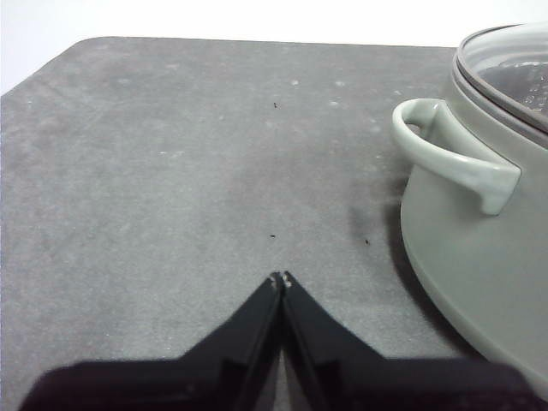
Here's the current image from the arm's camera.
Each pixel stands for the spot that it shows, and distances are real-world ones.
[request] The spot at (x=190, y=250) from the spot at (x=105, y=335), distance?
[reply] 0.081 m
[request] How far into the scene is the spot at (x=455, y=157), counting from the camera?
[reply] 0.165 m
[request] how far away is the spot at (x=372, y=257) from the camera in this shot
[reply] 0.288 m
